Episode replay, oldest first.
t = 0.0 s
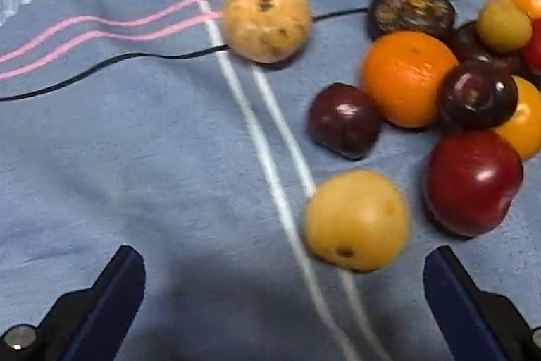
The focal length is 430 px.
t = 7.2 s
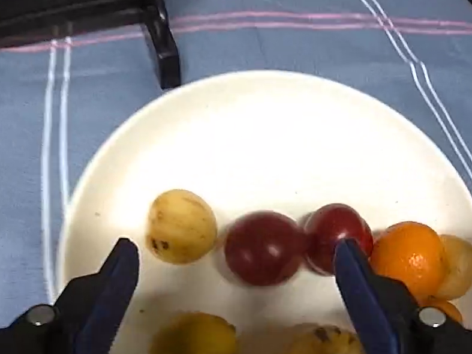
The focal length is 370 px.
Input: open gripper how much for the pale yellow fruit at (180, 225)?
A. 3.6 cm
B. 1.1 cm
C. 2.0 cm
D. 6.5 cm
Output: A.
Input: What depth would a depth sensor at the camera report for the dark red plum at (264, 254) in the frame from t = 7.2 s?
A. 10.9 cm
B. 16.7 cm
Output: B.
